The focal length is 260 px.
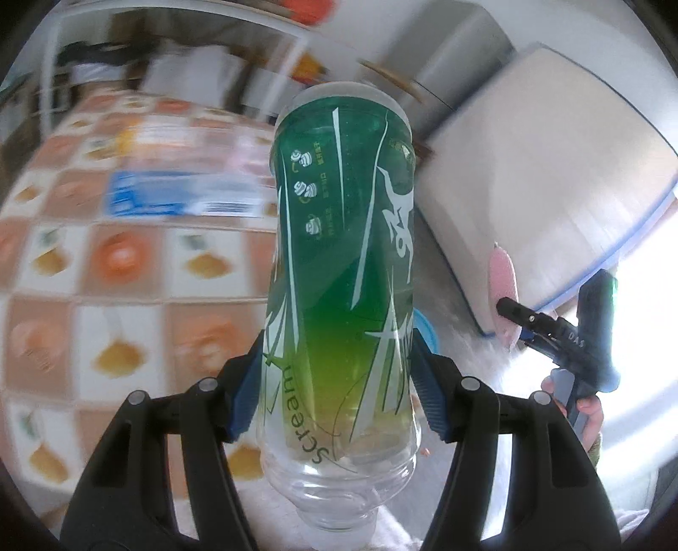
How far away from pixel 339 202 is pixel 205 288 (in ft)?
0.655

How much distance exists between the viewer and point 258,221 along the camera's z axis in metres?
0.324

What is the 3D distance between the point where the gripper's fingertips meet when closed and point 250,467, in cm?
14.6

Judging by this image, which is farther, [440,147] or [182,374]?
[440,147]

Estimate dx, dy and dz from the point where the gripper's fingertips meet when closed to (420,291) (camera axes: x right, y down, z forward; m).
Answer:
(0.411, 0.073, 1.170)

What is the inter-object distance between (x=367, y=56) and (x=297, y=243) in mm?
2486

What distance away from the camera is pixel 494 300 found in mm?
245

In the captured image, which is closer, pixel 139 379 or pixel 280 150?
pixel 280 150

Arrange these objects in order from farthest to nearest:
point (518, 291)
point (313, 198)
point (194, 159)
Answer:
point (518, 291) → point (194, 159) → point (313, 198)

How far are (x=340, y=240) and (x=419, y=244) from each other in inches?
62.08

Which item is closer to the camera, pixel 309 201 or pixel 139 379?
pixel 309 201

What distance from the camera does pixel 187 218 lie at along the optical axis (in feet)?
0.867

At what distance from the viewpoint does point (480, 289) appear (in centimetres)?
143.2

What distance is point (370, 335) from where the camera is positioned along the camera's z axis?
8.5 centimetres

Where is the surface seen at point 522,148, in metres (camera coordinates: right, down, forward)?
(1.143, -0.774, 1.222)

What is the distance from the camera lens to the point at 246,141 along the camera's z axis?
1.379ft

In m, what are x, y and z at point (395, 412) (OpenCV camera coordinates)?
(0.019, 0.051, 0.083)

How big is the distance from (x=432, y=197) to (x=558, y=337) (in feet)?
5.756

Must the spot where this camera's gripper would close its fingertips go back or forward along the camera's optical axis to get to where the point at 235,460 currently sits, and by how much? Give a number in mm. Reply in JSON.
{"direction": "forward", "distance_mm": 24}

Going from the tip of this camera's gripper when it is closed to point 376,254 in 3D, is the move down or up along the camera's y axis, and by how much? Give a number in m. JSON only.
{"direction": "up", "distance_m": 0.041}

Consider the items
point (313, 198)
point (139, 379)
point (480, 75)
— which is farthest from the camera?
point (480, 75)

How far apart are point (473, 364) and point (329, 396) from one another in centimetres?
139.2

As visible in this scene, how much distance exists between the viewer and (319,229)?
0.298 feet

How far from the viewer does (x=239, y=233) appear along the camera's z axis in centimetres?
29.6

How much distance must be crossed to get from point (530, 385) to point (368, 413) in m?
2.090

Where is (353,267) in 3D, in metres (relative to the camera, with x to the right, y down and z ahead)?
(0.004, -0.001, 0.088)

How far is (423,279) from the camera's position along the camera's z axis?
1375 millimetres
